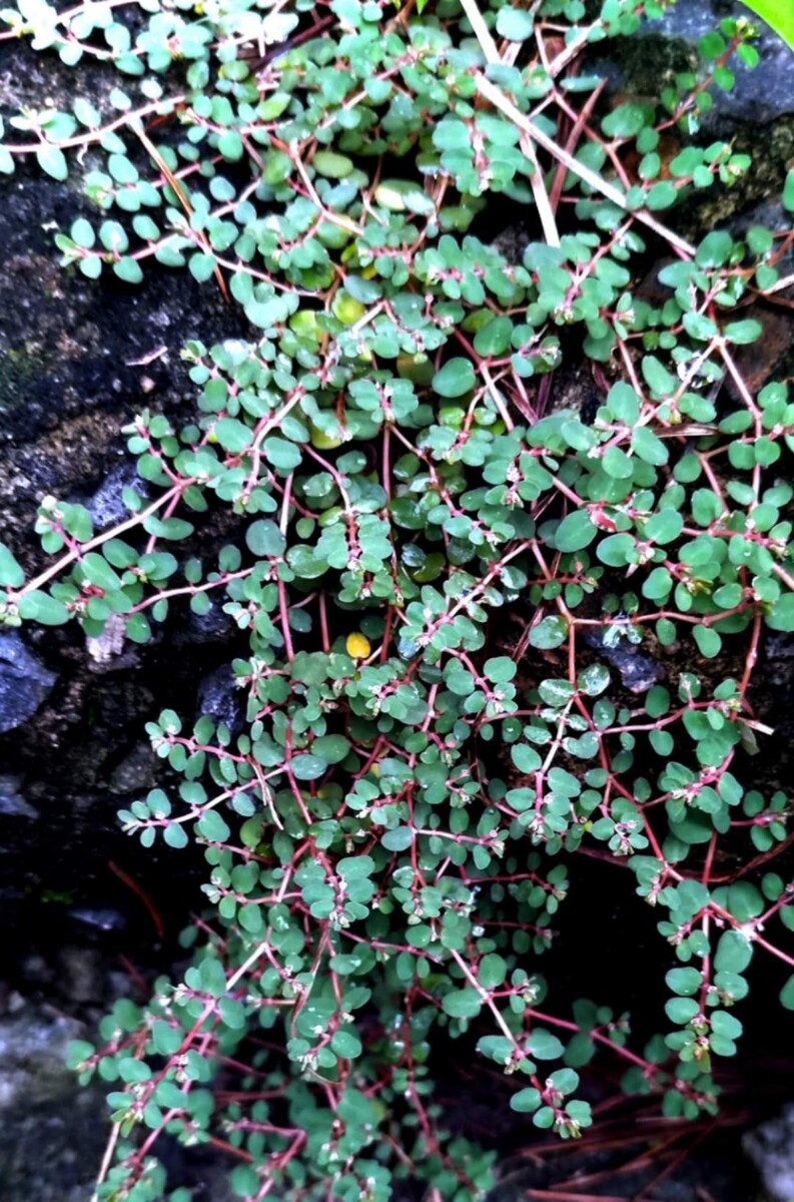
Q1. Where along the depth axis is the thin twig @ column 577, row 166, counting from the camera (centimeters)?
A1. That's 15.7 centimeters.

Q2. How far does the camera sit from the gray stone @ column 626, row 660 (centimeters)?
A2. Roughly 16.8 centimeters.

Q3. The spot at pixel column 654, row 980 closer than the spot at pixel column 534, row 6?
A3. No.

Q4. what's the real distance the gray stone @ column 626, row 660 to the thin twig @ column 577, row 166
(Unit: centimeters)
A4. They're about 7.0 centimeters apart.

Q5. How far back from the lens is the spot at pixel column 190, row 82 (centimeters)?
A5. About 15.9 centimeters from the camera.

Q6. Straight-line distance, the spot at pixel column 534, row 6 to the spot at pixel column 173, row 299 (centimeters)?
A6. They're about 6.4 centimeters apart.

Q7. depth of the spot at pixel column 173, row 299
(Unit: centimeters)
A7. Roughly 16.4 centimeters.

